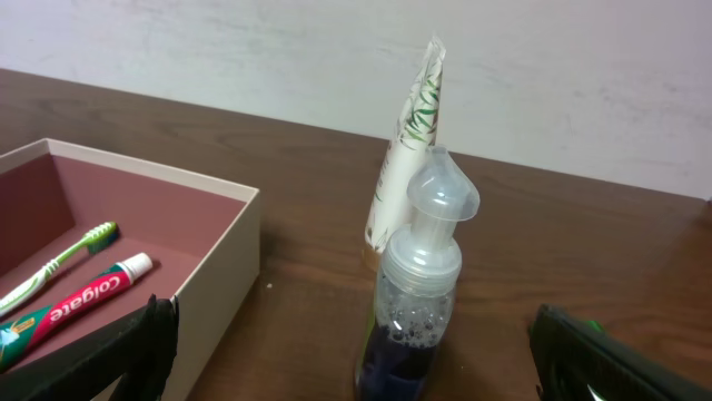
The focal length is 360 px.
to get to the red Colgate toothpaste tube, which way does the gripper go and how far on each axis
Answer in millimetres. A rough figure will do.
Looks like 212 millimetres left, 102 millimetres down and 101 millimetres forward.

In which direction and by how much should the end effector translate sideways to align with the toothbrush at (102, 234)? Answer in millimetres. A rough figure will do.
Should be 214 millimetres left.

How deep is the toothbrush at (102, 234) relative to the fingertips, in the gripper's pointing direction? Answer in millimetres. A rough figure will do.
The toothbrush at (102, 234) is 192 millimetres ahead.

